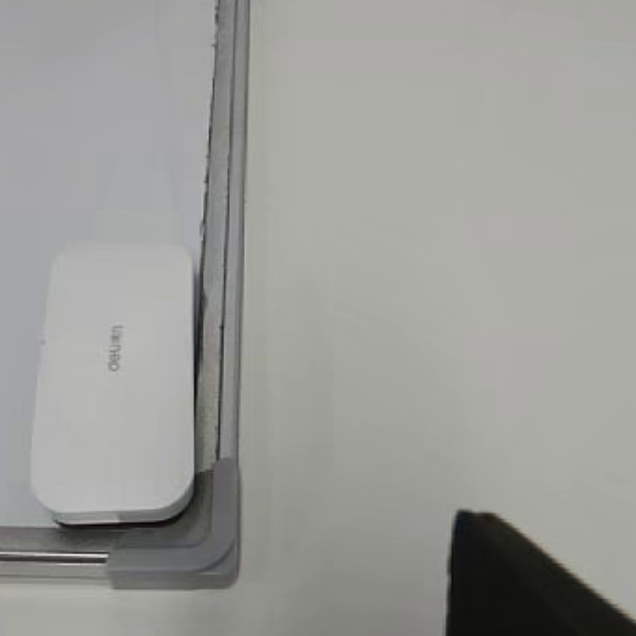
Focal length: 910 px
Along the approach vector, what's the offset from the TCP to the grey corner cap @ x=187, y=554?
18.5 centimetres
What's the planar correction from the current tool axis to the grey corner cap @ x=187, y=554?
0.5 centimetres left / 12.5 centimetres down
